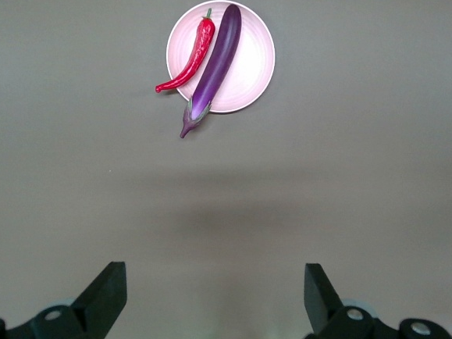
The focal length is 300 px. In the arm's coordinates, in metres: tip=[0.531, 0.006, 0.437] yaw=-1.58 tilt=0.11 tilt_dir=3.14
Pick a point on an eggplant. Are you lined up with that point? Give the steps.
Eggplant: at (197, 108)
Where the gripper would land: (230, 142)
Gap right in the image ≈ -0.056 m
Gap up in the image ≈ 0.070 m
Image right, in the arm's axes = (cos(yaw), sin(yaw)) = (cos(-1.58), sin(-1.58)) = (-0.009, -1.000)
Image up, in the arm's axes = (-sin(yaw), cos(yaw)) = (1.000, -0.009)
Move = gap right × image right + gap up × image up = -0.056 × (-0.009, -1.000) + 0.070 × (1.000, -0.009) = (0.071, 0.055) m
Target = tip + move = (0.531, 0.006) + (0.071, 0.055) = (0.602, 0.061) m
Distance to move = √(0.071² + 0.055²) = 0.090 m
Lined up (within 0.02 m)? 0.090 ≥ 0.02, so no
